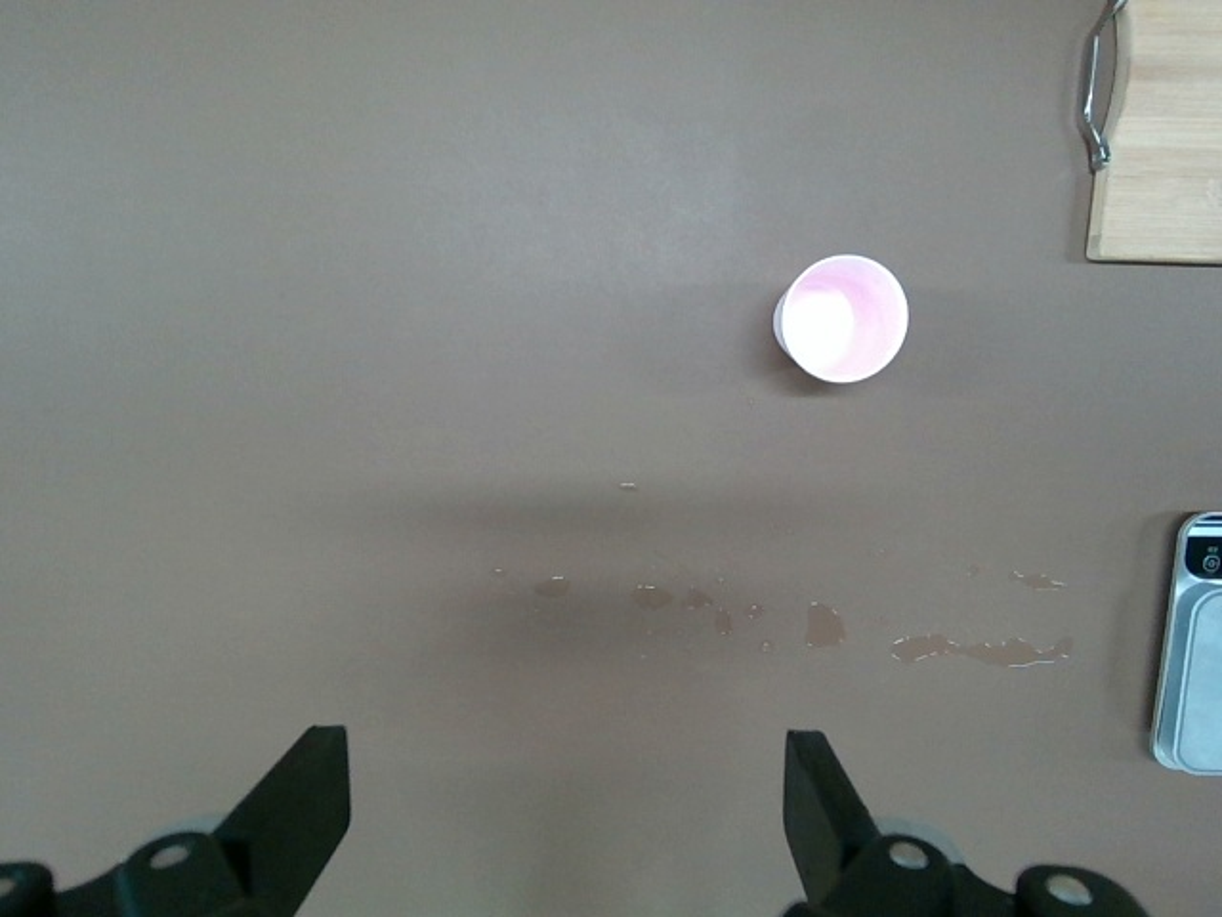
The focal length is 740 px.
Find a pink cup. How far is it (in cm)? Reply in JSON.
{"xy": [841, 318], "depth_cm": 51.2}
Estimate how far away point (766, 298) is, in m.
0.524
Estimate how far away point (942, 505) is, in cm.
55.0
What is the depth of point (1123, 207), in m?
0.505
